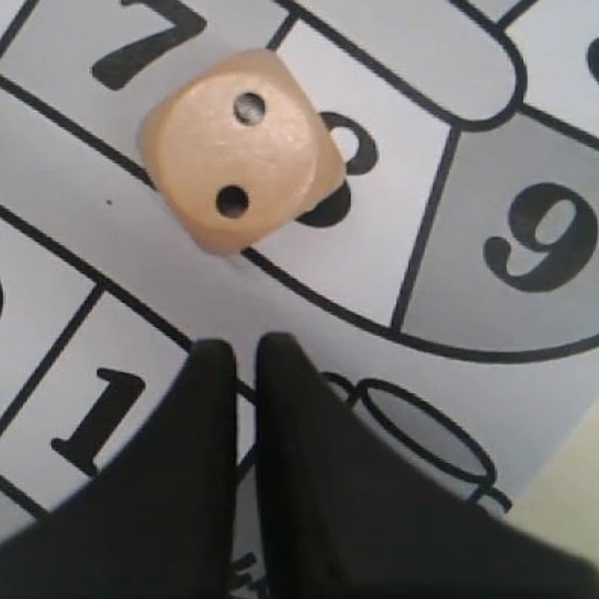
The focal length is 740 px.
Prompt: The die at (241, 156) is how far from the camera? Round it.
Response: 12 centimetres

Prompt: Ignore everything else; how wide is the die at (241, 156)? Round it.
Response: 3 centimetres

